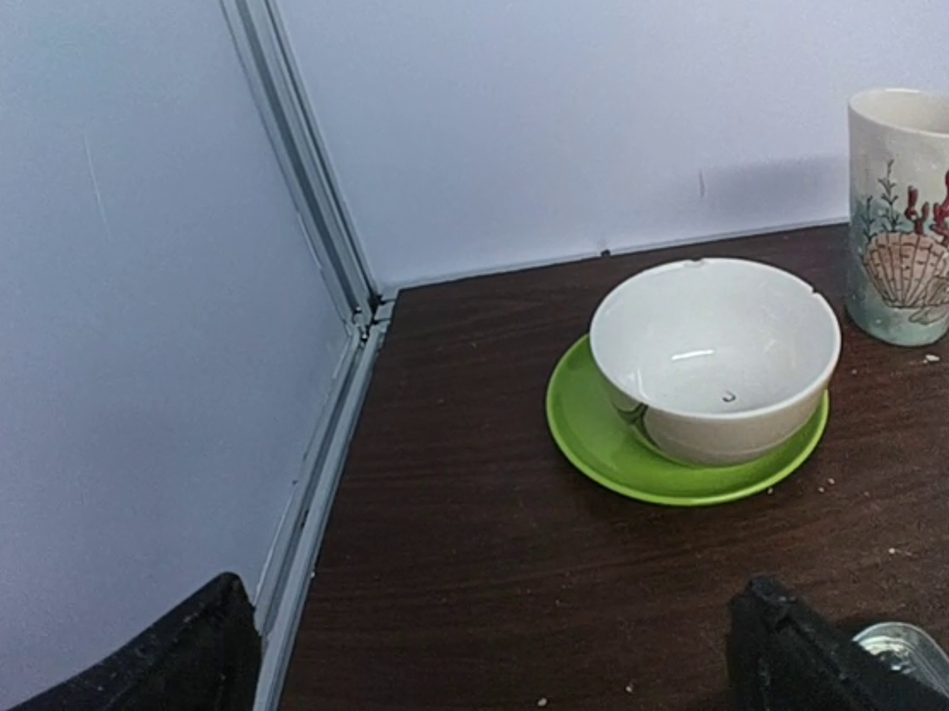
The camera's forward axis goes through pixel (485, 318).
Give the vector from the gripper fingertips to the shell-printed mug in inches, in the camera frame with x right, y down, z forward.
(8.5, -5.3, 4.9)
